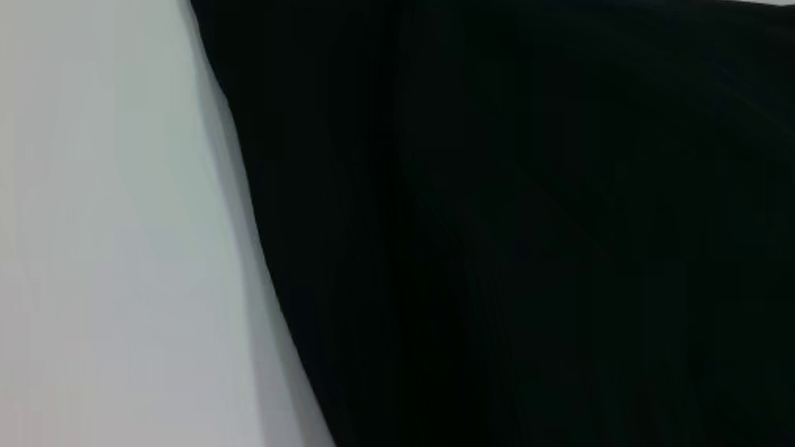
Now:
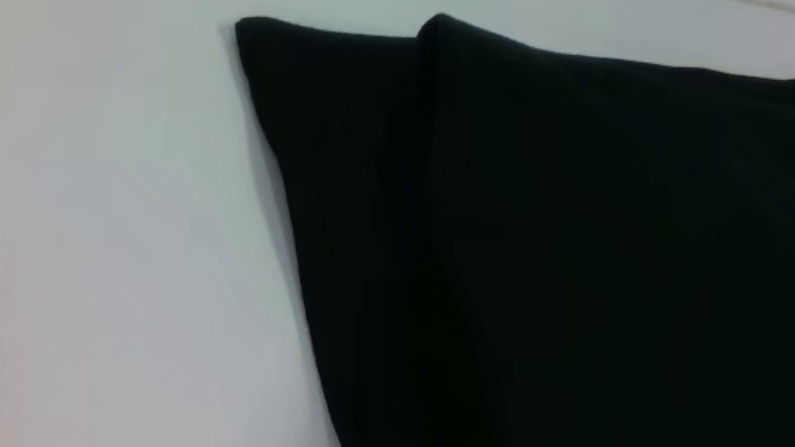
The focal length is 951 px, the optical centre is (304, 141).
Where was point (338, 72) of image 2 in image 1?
[298, 8]
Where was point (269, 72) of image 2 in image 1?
[219, 10]
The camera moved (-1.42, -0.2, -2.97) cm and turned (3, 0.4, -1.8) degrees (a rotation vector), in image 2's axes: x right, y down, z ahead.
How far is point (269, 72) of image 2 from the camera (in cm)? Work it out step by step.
In image 1: (219, 10)
Lens distortion: small
Without the rotation = (219, 10) rotated by (-3, -0.4, 1.8) degrees = (216, 58)
Shift in x = 216 - 269 = -53 px
Pixels from centre = 216 - 304 = -88 px
Depth = (focal length * move right - pixels from centre * move ahead) / shift = (951 * (-1.42) - (-88) * (-2.97)) / (-53) = (-1350.42 - 261.36) / (-53) = -1611.78 / (-53) = 30.4 cm
